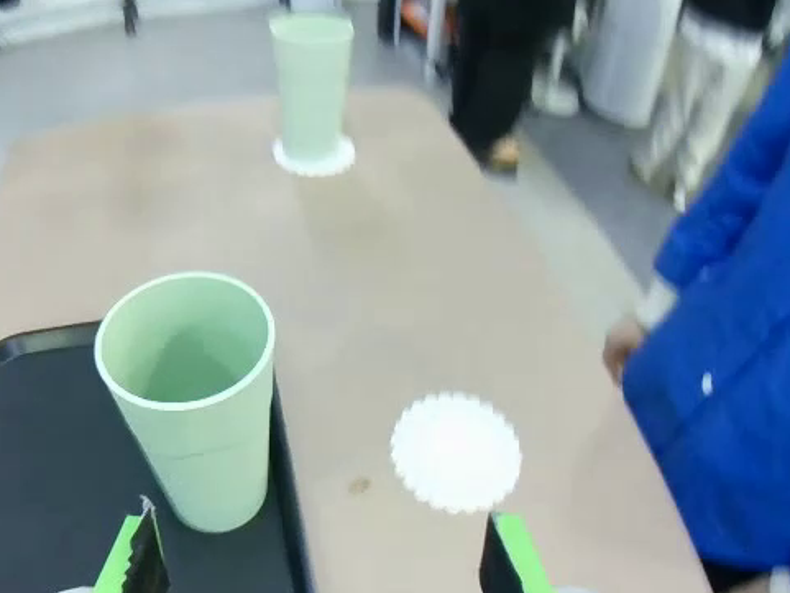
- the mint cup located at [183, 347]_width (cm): 7.5
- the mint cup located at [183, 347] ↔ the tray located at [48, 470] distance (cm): 16.2
